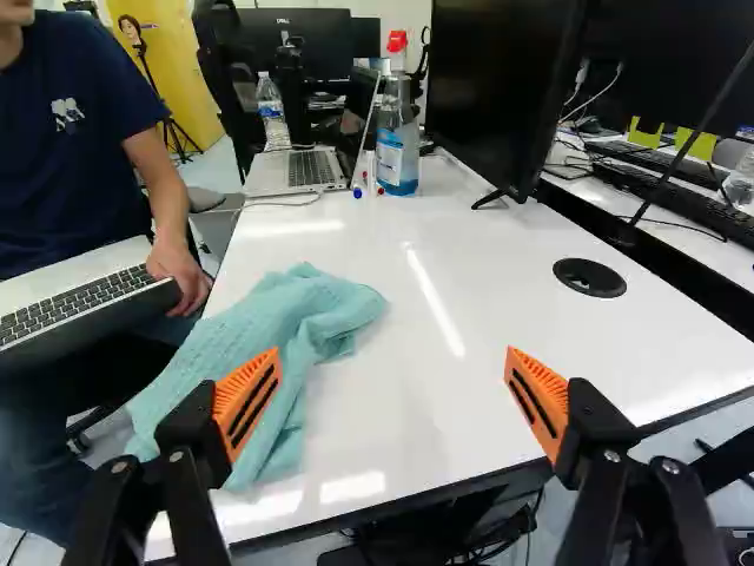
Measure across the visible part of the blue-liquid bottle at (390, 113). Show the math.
Actual size ≈ 6.5 cm
Endpoints: (378, 113), (412, 113)
Apparent size = 412 − 378 = 34 px
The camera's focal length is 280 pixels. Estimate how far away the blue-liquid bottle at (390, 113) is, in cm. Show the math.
Depth = focal length × actual size ÷ apparent size = 280 × 6.5 ÷ 34 = 53.5 cm
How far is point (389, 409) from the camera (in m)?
0.236
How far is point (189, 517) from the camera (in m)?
0.085
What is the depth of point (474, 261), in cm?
41.2
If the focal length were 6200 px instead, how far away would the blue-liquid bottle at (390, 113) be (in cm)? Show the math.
Depth = focal length × actual size ÷ apparent size = 6200 × 6.5 ÷ 34 = 1185.3 cm
